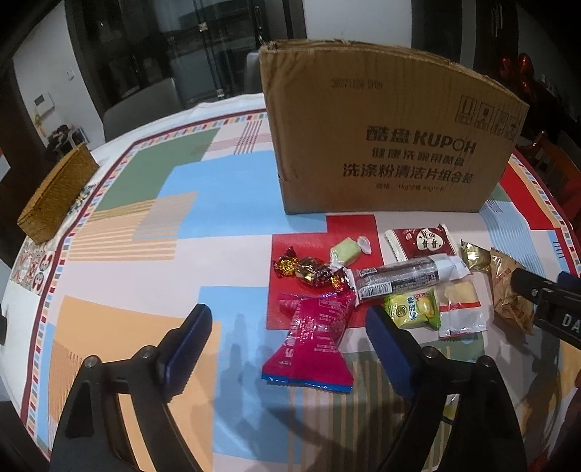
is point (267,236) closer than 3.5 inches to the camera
no
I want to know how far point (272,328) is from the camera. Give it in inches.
~6.1 inches
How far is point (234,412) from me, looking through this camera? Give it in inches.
~4.8 inches
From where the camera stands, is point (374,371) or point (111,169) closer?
point (374,371)
